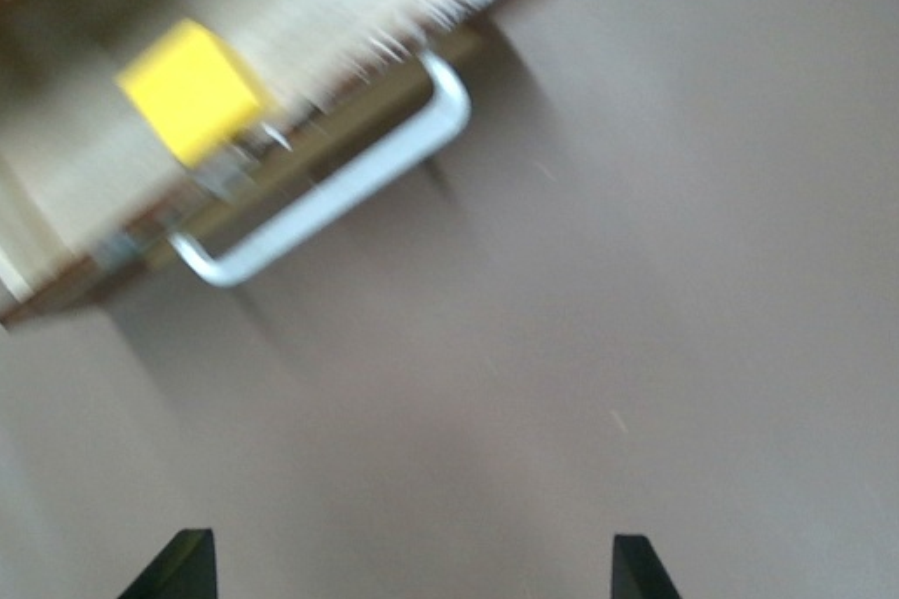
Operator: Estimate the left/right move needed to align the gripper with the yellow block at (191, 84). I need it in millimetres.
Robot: 118 millimeters to the left
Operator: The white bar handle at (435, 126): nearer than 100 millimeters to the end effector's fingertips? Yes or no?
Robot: no
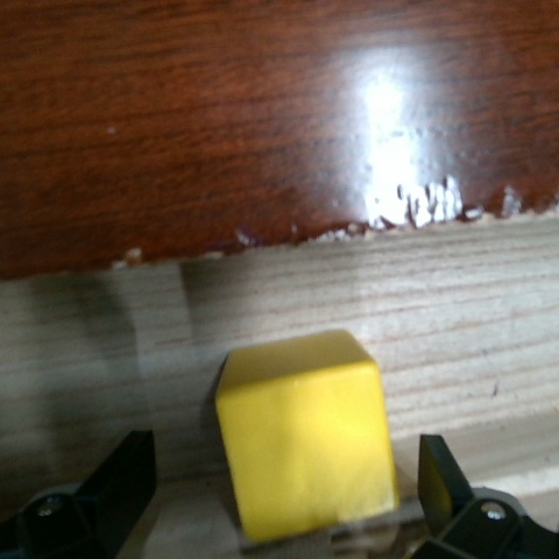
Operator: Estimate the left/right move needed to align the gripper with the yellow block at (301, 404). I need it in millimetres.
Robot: 5 millimeters to the right
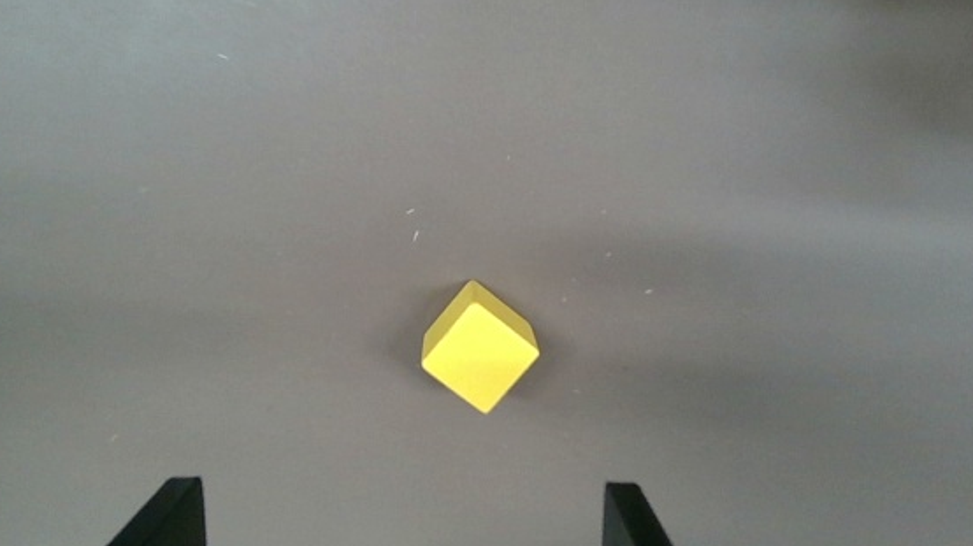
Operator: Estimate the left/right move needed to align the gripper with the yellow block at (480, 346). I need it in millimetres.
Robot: 27 millimeters to the right
